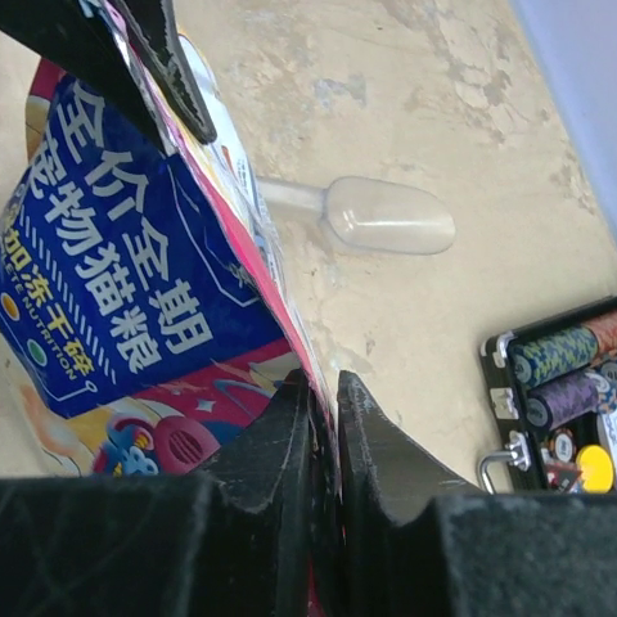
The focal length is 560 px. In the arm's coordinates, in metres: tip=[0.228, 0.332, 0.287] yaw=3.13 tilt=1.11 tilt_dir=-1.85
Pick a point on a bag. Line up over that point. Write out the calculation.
Bag: pixel (124, 296)
Where the gripper would land: (143, 436)
Offset right in the picture: about -0.046 m
Offset up in the picture: about 0.040 m
Picture right, in the arm's axes = (cos(yaw), sin(yaw)) = (cos(3.13), sin(3.13)) = (-1.000, 0.012)
Picture up, in the arm's axes = (-sin(yaw), cos(yaw)) = (-0.012, -1.000)
Move = offset right * picture right + offset up * picture up = -0.046 * (-1.000, 0.012) + 0.040 * (-0.012, -1.000) = (0.046, -0.041) m
Goal = tip + move = (0.228, 0.332) + (0.046, -0.041) = (0.274, 0.291) m
Length of the move = sqrt(0.046^2 + (-0.041)^2) = 0.062 m
Already lined up (within 0.02 m)? 0.062 >= 0.02, so no
